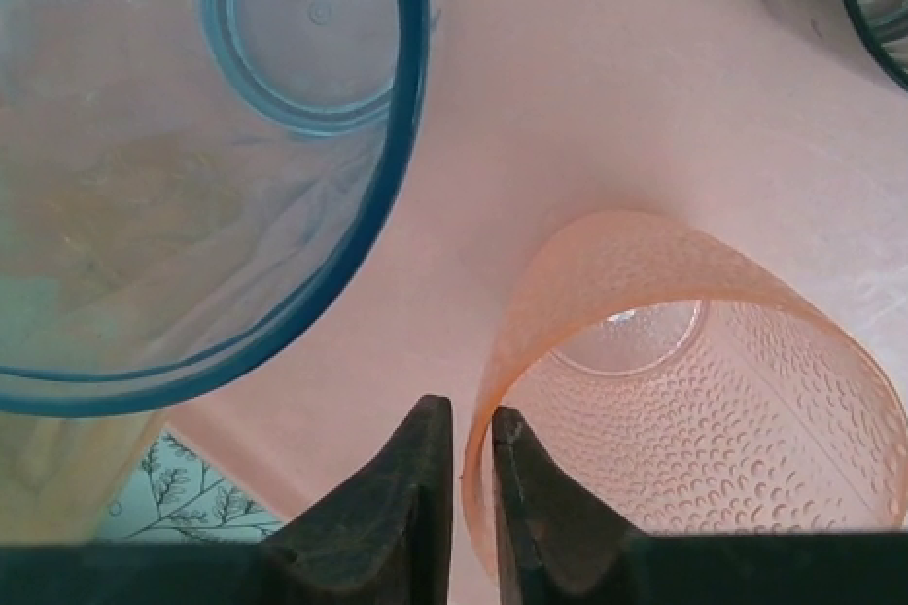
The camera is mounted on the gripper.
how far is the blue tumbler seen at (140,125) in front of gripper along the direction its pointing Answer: Approximately 3.6 inches.
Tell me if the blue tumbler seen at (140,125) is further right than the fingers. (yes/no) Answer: No.
